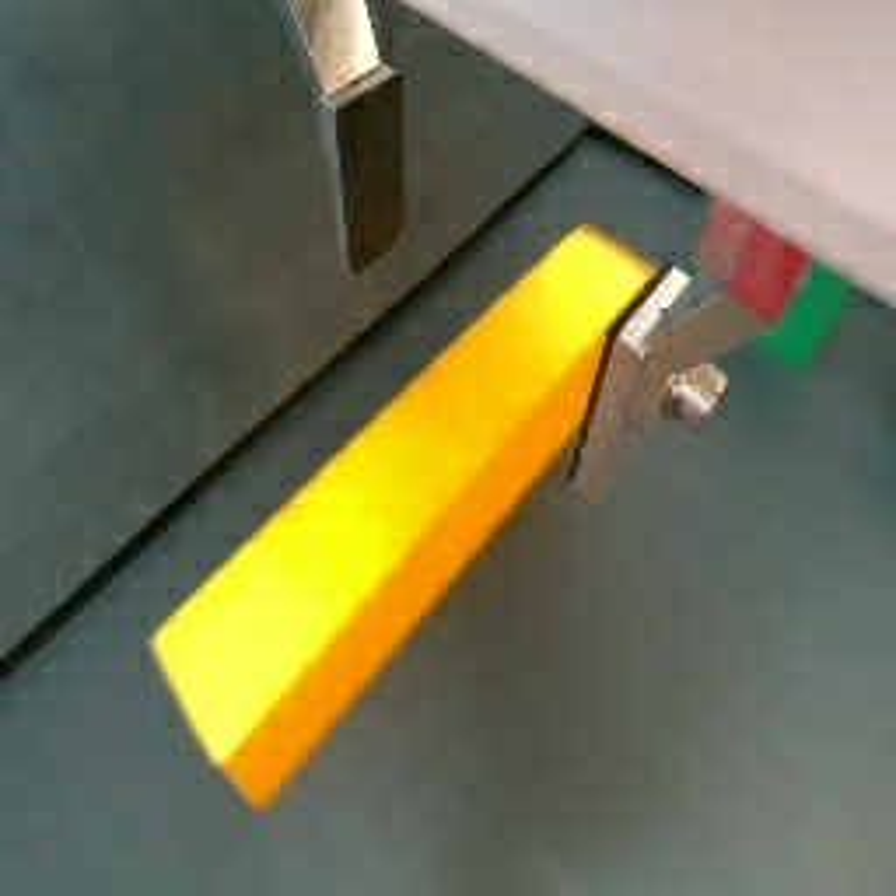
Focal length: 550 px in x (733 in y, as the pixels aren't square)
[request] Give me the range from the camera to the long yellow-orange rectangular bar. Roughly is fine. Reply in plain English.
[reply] The distance from the camera to the long yellow-orange rectangular bar is 15 centimetres.
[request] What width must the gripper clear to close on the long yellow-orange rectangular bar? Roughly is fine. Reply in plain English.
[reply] The real width of the long yellow-orange rectangular bar is roughly 5 centimetres.
